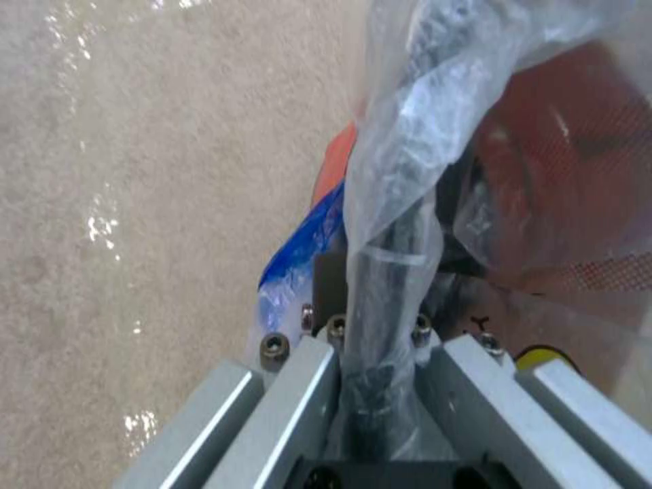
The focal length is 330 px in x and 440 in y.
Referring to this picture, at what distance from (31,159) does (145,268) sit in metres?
0.17

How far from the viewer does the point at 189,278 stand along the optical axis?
403 mm

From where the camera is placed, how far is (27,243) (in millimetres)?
387

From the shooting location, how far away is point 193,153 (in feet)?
1.37

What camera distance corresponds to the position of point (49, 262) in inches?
15.27

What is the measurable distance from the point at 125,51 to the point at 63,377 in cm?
30.6

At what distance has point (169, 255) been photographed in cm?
40.3

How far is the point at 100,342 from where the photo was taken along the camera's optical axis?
38.6cm

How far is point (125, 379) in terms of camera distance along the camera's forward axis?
1.264 ft

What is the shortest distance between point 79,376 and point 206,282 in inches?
6.48

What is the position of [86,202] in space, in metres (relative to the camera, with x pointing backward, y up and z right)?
(-0.398, 0.035, -0.294)

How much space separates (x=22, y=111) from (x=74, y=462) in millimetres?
320

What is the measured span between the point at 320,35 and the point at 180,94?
191 millimetres

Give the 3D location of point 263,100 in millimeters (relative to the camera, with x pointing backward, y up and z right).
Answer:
(-429, 136, -84)

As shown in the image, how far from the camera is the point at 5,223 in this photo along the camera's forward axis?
0.39m

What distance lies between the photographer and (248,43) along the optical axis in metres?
0.43

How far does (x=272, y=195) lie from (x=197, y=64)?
0.16 meters

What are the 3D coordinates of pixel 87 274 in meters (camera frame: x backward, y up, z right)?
(-0.391, -0.030, -0.287)
